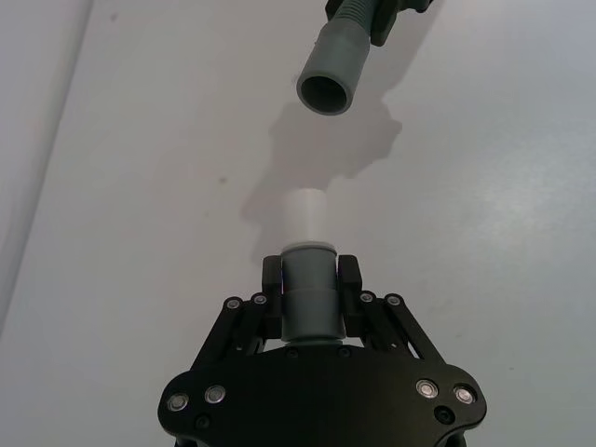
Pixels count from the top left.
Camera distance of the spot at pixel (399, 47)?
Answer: 30.7 centimeters
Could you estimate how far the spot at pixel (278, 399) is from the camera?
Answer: 10.0 centimeters
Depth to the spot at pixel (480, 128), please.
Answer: 24.9 centimeters
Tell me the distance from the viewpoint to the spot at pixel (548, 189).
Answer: 22.0 centimeters
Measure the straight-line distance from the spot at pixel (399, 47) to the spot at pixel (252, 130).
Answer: 15.2 centimeters
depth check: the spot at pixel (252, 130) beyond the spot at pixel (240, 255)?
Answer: yep
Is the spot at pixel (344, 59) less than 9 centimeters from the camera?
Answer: nope
